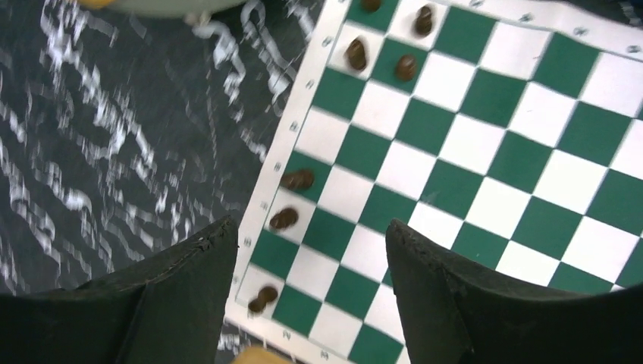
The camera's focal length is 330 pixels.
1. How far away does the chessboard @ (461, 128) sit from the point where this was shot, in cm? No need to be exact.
approx. 25 cm
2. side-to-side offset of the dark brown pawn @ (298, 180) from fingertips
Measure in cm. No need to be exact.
left by 1 cm
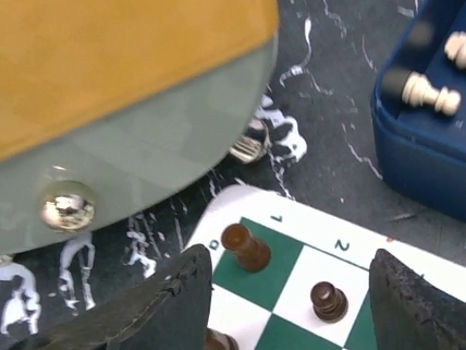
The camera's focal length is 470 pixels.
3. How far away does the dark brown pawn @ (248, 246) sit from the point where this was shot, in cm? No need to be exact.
approx. 21 cm
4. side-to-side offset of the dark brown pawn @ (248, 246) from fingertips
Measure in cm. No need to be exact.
left by 2 cm
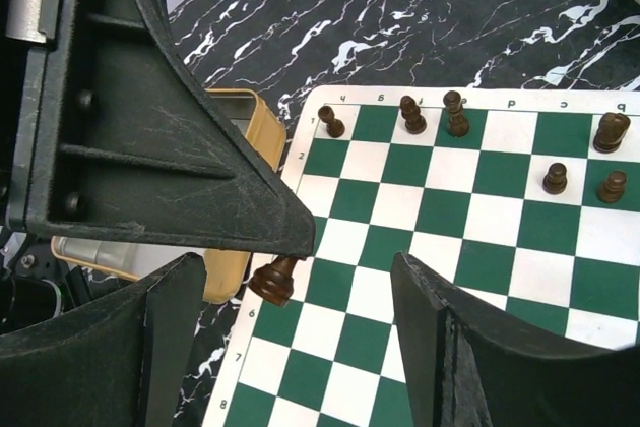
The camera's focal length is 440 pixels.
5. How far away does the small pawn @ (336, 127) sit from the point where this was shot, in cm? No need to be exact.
approx. 39 cm
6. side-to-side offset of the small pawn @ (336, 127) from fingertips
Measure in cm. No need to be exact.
right by 3 cm
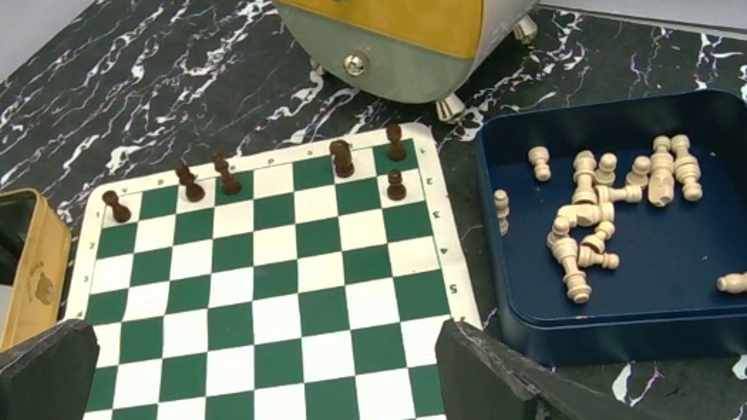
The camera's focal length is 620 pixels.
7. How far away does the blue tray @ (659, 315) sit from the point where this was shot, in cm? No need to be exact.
approx. 35 cm
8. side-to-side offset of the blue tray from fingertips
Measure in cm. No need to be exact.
right by 22 cm
